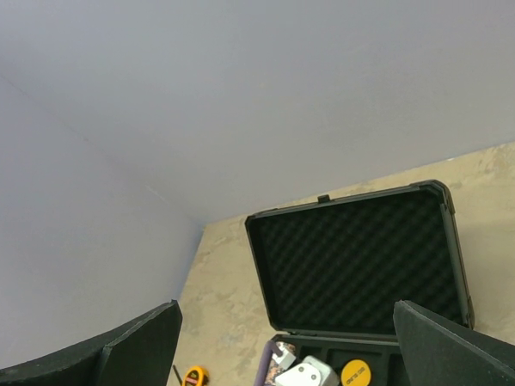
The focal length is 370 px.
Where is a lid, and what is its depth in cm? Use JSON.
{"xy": [353, 253], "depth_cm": 56.0}
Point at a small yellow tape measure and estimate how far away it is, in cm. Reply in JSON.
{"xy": [355, 374], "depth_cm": 55.5}
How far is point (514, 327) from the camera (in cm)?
50.0
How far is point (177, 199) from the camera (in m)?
1.037
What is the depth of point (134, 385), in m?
0.099
